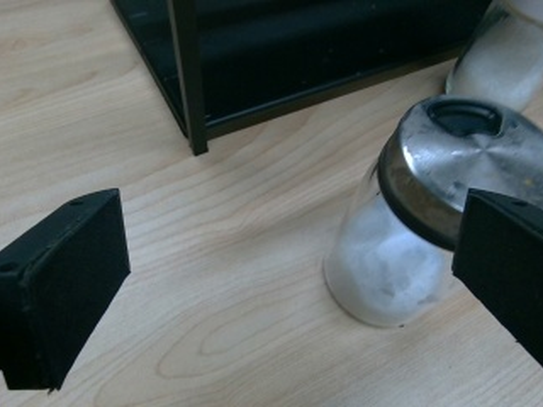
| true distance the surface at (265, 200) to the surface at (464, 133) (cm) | 12.7 |
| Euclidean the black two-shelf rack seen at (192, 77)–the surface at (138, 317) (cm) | 12.6 |
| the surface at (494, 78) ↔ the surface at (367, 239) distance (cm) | 18.2 |
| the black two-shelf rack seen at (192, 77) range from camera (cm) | 18.9 |
